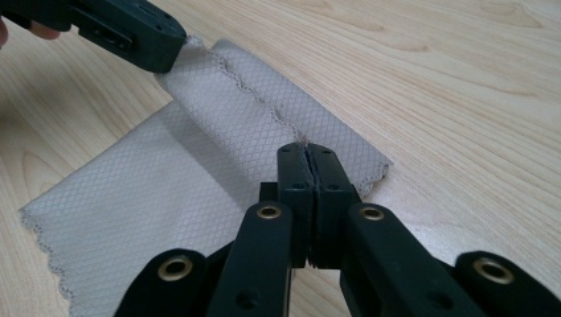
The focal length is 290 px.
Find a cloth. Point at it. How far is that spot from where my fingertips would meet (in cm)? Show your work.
Where the fingertips would meet: at (302, 175), depth ≈ 11.2 cm
Cloth: at (160, 196), depth ≈ 15.0 cm
Ahead = object depth − fingertip depth = 15.0 − 11.2 = 3.8 cm
Right of the fingertips ≈ -7.1 cm
Down from the fingertips ≈ 1.3 cm
Distance = √(ahead² + right² + down²) = √(3.8² + (-7.1)² + 1.3²) = 8.2 cm
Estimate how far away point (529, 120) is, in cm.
15.3
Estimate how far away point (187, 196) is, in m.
0.147
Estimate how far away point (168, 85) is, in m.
0.146
